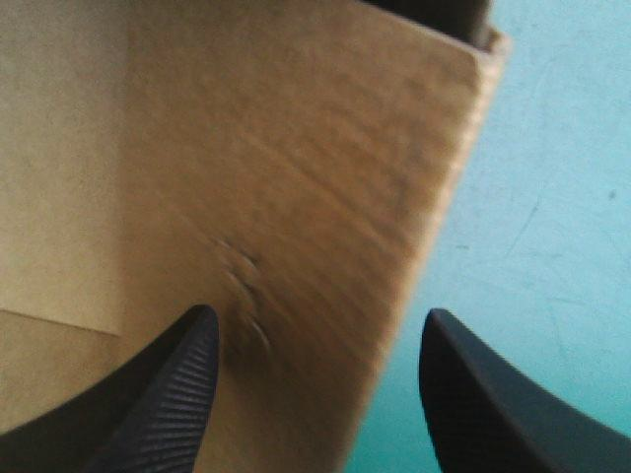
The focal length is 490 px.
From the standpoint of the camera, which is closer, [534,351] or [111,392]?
[111,392]

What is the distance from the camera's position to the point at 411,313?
0.776 feet

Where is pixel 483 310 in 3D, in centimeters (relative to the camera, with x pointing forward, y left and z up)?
(23.6, -8.2, -4.7)

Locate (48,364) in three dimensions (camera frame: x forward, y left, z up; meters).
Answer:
(0.227, 0.122, -0.069)

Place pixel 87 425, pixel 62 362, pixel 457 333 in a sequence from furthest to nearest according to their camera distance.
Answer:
pixel 62 362
pixel 457 333
pixel 87 425

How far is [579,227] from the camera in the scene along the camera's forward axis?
23.3cm

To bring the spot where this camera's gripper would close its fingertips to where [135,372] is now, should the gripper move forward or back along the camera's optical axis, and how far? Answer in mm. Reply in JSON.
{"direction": "back", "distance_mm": 36}

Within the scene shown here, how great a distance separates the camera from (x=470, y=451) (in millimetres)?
89

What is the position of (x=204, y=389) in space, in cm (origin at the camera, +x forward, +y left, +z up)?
(10.8, 2.4, -3.9)

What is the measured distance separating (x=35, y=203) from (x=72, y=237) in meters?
0.020

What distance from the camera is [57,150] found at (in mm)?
200

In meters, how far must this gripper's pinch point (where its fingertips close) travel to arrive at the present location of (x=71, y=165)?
0.139

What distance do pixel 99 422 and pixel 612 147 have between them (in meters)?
0.241

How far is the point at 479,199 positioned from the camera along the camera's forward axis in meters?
0.230

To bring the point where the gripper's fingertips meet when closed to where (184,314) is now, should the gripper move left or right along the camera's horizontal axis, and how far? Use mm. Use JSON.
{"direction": "left", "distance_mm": 31}

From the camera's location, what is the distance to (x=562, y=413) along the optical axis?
0.250 feet

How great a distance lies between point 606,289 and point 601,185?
1.98 inches

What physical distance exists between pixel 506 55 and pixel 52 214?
0.209 meters

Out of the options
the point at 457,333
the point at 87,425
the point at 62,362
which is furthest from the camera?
the point at 62,362

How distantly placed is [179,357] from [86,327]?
156 millimetres

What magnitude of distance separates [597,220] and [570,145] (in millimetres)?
38

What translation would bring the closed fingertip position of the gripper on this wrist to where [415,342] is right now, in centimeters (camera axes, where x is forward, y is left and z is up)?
(11.5, -4.8, -3.0)

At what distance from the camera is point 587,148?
22.9 cm

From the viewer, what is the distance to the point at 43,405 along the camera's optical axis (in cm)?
22.8

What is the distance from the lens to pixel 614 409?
9.63 inches
